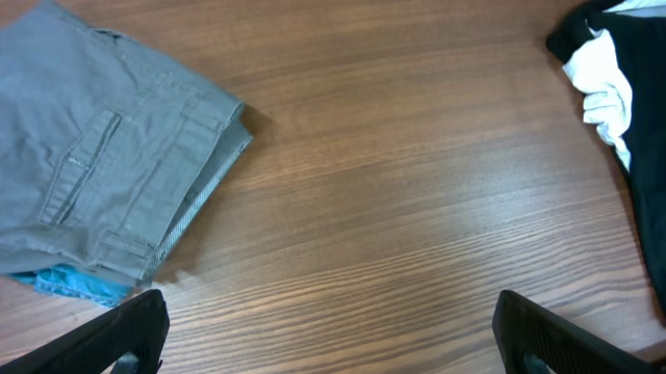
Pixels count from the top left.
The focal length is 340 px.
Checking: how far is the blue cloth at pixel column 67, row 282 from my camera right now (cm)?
about 33.2 cm
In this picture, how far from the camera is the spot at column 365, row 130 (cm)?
about 46.6 cm
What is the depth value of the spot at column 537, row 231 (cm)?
about 46.7 cm
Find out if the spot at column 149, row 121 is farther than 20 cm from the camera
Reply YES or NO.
YES
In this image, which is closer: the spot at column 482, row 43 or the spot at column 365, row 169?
the spot at column 365, row 169
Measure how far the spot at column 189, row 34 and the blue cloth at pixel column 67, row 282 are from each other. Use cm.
about 33.9 cm
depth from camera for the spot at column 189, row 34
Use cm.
about 46.2 cm
